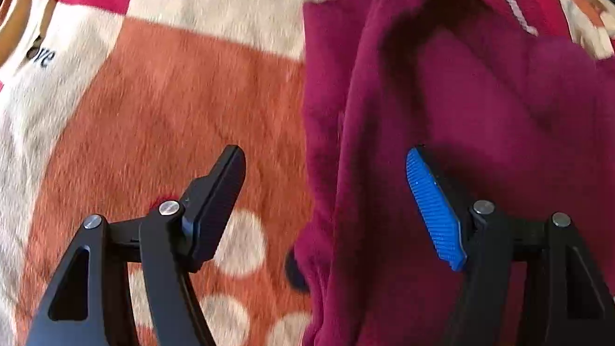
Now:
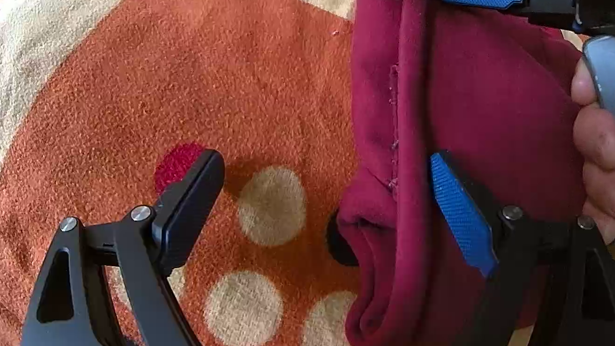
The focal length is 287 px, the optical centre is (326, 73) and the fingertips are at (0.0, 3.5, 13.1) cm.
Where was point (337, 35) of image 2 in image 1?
[291, 78]
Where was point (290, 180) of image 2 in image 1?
[251, 221]
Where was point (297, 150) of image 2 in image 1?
[257, 195]
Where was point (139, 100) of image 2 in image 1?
[124, 162]
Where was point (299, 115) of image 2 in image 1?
[258, 162]
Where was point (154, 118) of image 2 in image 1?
[138, 177]
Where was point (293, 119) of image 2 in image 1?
[253, 167]
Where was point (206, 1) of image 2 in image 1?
[169, 59]
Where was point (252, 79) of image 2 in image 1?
[214, 132]
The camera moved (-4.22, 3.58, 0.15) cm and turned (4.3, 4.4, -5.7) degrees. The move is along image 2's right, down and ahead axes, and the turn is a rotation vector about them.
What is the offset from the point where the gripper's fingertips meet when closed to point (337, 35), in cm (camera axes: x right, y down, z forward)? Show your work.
Match in image 1: (291, 78)
Lens distortion: small
With the camera's turn undone = (291, 78) rotated by (-4.3, -4.4, 5.7) degrees = (267, 95)
Shift in x = 267 - 337 = -70 px
Pixels from centre = 267 - 326 = -59 px
Depth = (focal length × move right - pixels from centre × move ahead) / shift = (287 × (-4.22) - (-59) × 0.15) / (-70) = (-1211.14 - (-8.85)) / (-70) = -1202.29 / (-70) = 17.2 cm
Right of the camera = (x - centre x) × depth / focal length = (337 - 326) × 17.2 / 287 = 0.7 cm
Down from the camera = (y - centre y) × depth / focal length = (35 - 73) × 17.2 / 287 = -2.3 cm
From the fingertips = (right, down, depth) - fingertips = (0.7, -2.3, 17.2) - (0.0, 3.5, 13.1) = (0.7, -5.8, 4.1) cm
Between the fingers? no
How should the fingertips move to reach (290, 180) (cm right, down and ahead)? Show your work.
Match in image 1: (251, 221)
Lens distortion: too large to triangulate
Depth ≈ 12.5 cm
Right of the camera ≈ -1.7 cm
Down from the camera ≈ 5.0 cm
From the fingertips = (right, down, depth) - fingertips = (-1.7, 5.0, 12.5) - (0.0, 3.5, 13.1) = (-1.7, 1.5, -0.6) cm
Between the fingers? maybe
